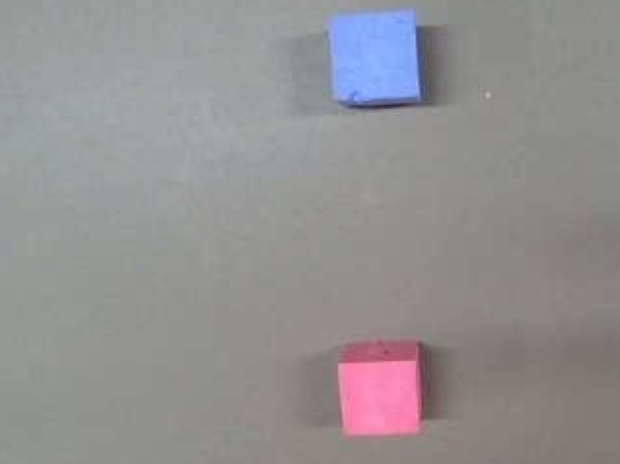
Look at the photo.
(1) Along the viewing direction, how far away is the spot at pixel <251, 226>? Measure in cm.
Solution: 63.2
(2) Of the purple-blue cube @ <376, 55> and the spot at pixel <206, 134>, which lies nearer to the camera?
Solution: purple-blue cube @ <376, 55>
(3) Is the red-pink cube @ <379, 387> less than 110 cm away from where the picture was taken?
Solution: yes
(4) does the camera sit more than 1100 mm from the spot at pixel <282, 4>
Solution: no
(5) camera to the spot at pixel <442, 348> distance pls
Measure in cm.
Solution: 61.7
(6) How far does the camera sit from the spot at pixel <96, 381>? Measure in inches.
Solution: 26.3
